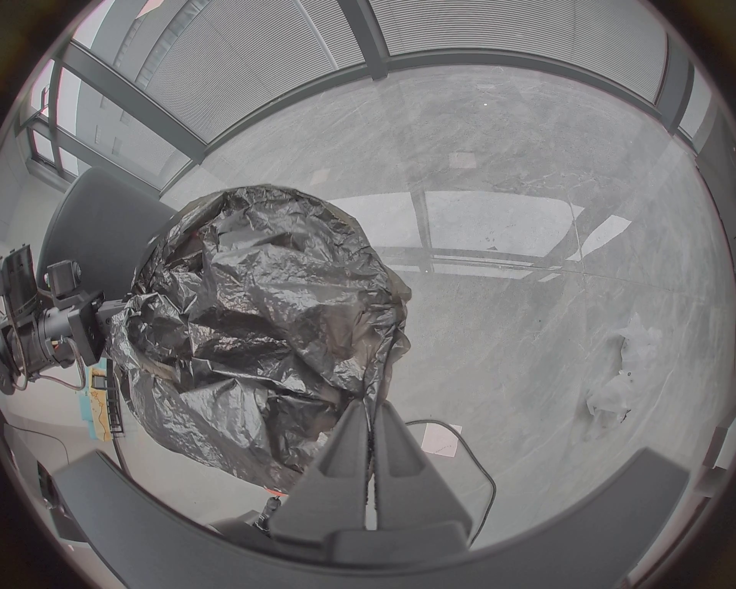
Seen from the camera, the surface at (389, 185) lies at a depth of 39.6cm.
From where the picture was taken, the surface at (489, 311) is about 28.4cm away.
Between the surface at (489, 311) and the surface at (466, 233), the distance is 14.1cm.
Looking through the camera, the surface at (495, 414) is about 24.2cm away.
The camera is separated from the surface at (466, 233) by 32.0cm.
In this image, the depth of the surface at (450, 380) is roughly 28.2cm.
